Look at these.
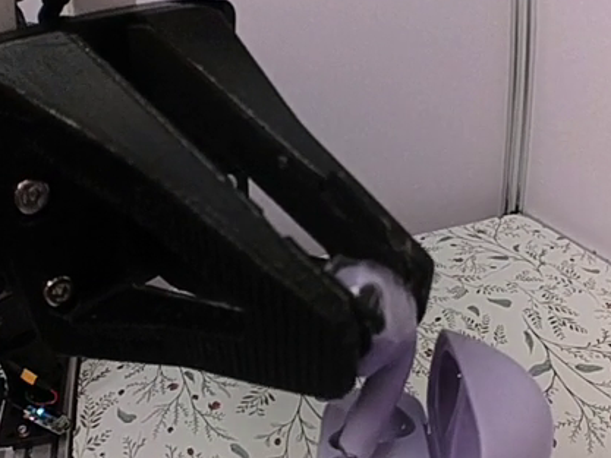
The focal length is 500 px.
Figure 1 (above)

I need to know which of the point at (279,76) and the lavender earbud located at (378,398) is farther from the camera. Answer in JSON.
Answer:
{"result": "point at (279,76)"}
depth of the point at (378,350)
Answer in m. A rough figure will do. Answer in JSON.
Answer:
{"result_m": 0.06}
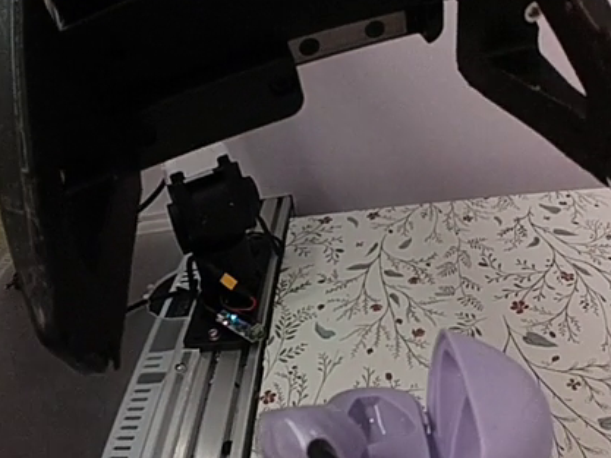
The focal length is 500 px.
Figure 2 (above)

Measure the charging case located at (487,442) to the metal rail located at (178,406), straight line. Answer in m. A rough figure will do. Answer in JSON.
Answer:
{"result_m": 0.40}
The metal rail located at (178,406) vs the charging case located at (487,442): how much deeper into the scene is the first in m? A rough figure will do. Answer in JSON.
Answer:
{"result_m": 0.35}
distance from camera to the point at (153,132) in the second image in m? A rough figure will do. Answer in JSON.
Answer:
{"result_m": 0.13}
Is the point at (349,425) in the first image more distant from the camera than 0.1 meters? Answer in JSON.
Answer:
{"result": false}
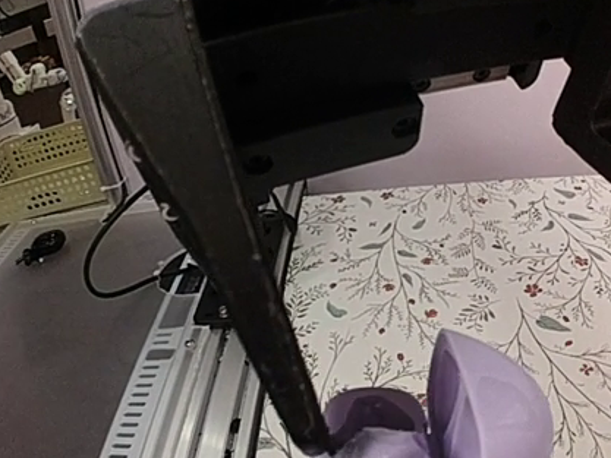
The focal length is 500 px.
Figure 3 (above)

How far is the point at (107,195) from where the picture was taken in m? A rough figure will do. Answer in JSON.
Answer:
{"result_m": 0.75}
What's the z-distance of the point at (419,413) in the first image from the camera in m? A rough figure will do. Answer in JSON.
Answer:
{"result_m": 0.09}
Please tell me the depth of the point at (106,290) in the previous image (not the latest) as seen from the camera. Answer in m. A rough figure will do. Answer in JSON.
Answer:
{"result_m": 0.08}
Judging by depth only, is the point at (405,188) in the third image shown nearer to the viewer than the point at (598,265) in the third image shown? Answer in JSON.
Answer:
{"result": false}
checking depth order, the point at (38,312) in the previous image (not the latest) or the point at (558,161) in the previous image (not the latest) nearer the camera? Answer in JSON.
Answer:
{"result": "point at (38,312) in the previous image (not the latest)"}
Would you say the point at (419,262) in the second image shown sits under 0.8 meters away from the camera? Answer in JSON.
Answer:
{"result": true}
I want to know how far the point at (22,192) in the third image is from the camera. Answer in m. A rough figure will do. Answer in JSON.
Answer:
{"result_m": 0.76}
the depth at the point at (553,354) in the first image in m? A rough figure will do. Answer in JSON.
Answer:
{"result_m": 0.46}
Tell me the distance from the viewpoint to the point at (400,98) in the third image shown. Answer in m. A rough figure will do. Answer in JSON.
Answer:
{"result_m": 0.12}
